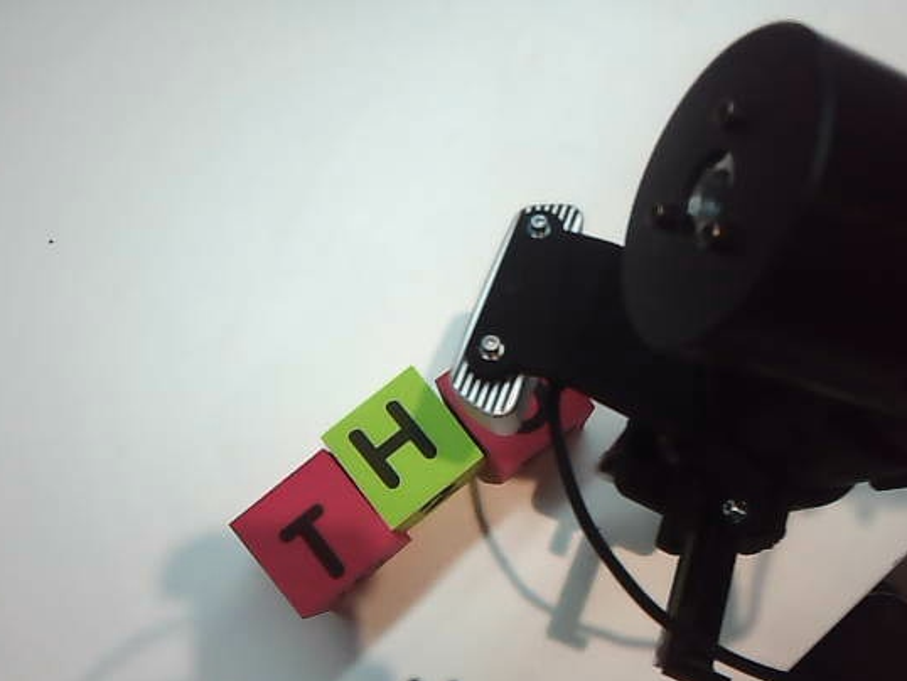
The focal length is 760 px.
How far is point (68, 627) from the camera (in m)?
0.36
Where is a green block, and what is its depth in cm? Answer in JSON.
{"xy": [398, 445], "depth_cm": 32.9}
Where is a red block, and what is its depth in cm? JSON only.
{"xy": [312, 531], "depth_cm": 32.2}
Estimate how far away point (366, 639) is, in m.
0.36
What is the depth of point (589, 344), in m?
0.22
